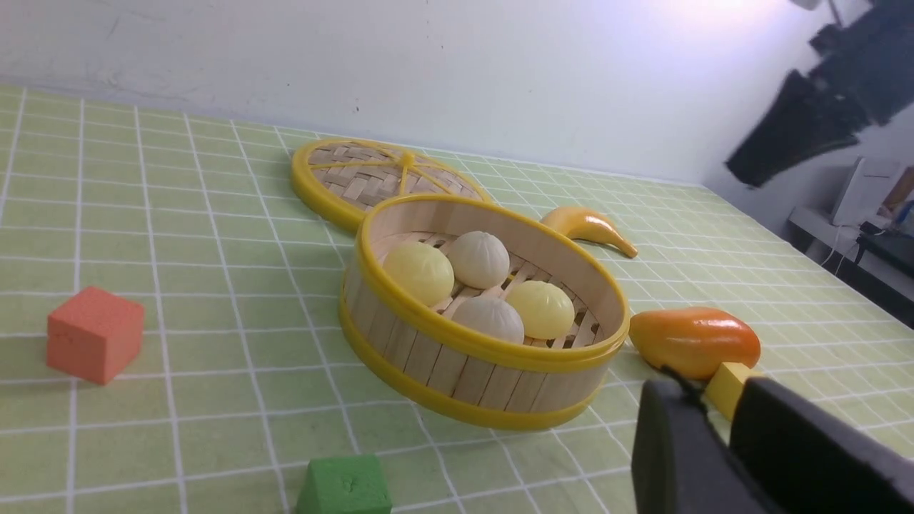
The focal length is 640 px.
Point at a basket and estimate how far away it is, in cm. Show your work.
Location: (500, 384)
Edge pixels: (352, 260), (607, 367)
Apparent span = sqrt((607 - 352)^2 + (367 - 260)^2) = 277 px
Physical span ≈ 19.5 cm
Distance from the camera = focal length * physical span / apparent span = 640 * 19.5 / 277 = 45.1 cm
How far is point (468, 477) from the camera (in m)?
0.392
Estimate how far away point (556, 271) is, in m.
0.582
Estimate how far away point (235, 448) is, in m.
0.354
